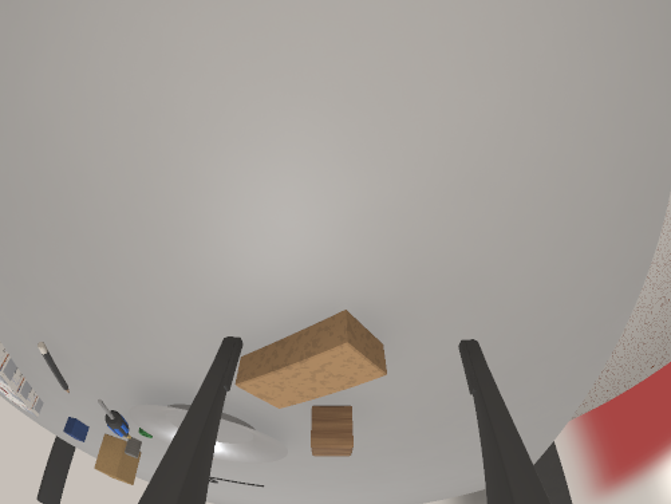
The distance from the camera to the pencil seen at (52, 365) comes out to 194 millimeters.
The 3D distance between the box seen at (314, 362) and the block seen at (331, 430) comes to 93 millimeters.
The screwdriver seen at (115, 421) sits 242 millimeters from the camera.
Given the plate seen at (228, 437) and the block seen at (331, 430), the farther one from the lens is the plate.
